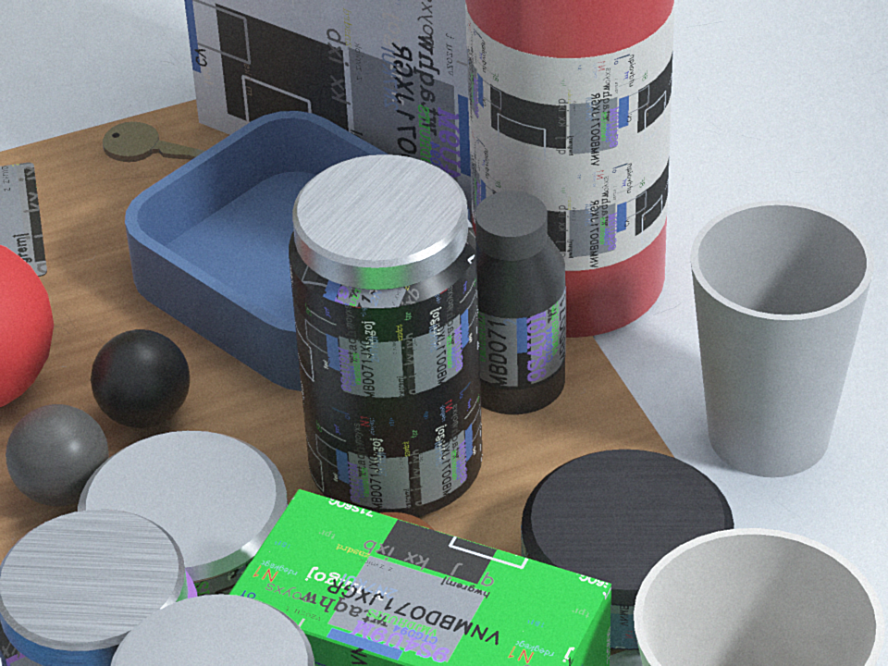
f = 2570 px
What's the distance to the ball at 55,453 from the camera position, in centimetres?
105.8 centimeters.

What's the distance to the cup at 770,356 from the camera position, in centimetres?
103.1 centimeters.

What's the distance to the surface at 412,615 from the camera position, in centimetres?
93.7 centimeters.

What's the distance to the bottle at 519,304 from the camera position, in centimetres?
107.6 centimeters.

